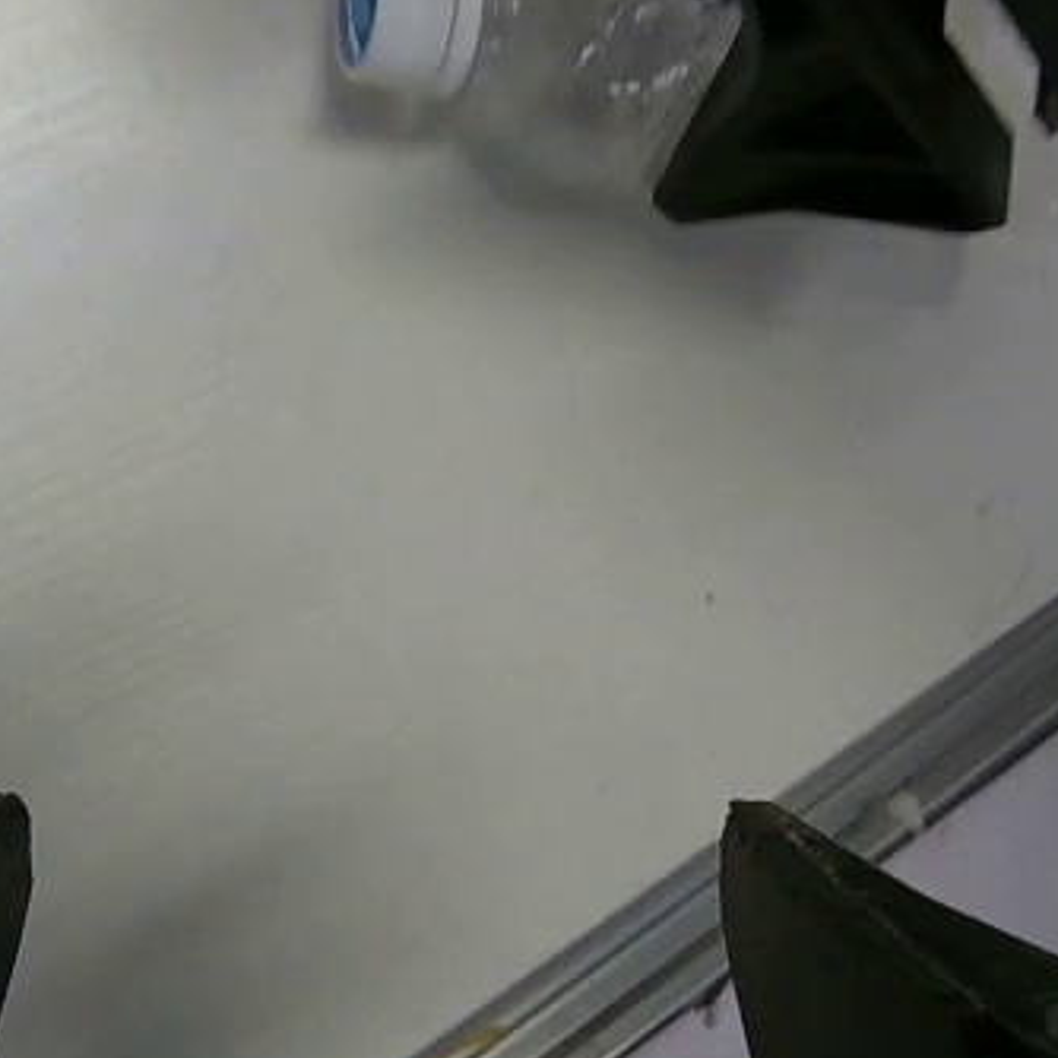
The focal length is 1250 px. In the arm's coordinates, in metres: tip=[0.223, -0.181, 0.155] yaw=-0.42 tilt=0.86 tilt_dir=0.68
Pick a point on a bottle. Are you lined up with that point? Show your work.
Bottle: at (568, 39)
Going straight down, the gripper lands at: (94, 681)
Gap right in the image ≈ 0.115 m
Gap up in the image ≈ 0.150 m
Image right, in the arm's axes = (cos(yaw), sin(yaw)) = (cos(-0.42), sin(-0.42)) = (0.913, -0.408)
Image up, in the arm's axes = (-sin(yaw), cos(yaw)) = (0.408, 0.913)
Move = gap right * image right + gap up * image up = 0.115 * (0.913, -0.408) + 0.150 * (0.408, 0.913) = (0.166, 0.090) m
Target = tip + move = (0.223, -0.181) + (0.166, 0.090) = (0.389, -0.091) m
Length of the move = sqrt(0.166^2 + 0.090^2) = 0.189 m
Lined up (within 0.02 m)? 0.189 >= 0.02, so no
